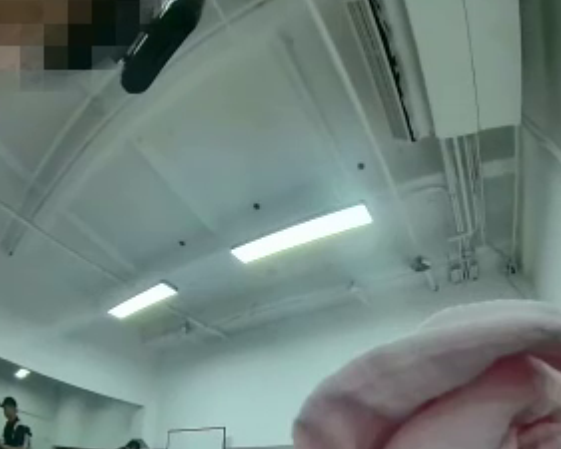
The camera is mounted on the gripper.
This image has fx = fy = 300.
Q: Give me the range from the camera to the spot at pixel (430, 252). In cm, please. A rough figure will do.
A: 282 cm
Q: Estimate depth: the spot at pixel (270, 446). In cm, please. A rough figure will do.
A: 295 cm
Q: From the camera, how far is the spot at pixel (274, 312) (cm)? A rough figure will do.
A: 389 cm
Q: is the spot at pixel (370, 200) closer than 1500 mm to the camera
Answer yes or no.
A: no
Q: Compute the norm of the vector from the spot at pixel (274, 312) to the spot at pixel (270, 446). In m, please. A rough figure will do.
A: 1.64 m
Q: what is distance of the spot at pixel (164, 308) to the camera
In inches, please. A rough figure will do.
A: 173 in
